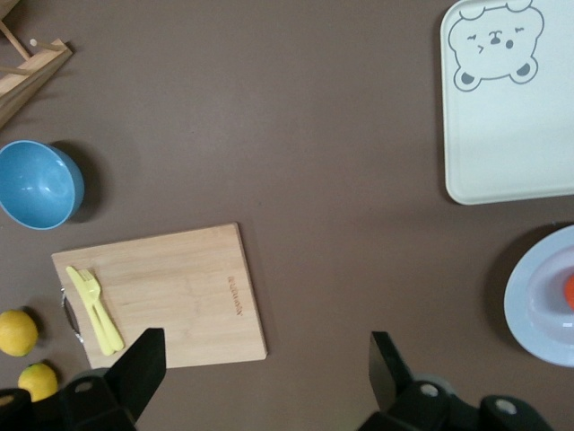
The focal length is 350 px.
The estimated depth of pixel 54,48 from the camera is 49.2 centimeters.
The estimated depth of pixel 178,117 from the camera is 51.9 centimeters.
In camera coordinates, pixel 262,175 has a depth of 52.6 centimeters.
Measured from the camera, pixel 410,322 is 55.4 centimeters away.
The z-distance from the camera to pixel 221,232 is 53.9 centimeters.
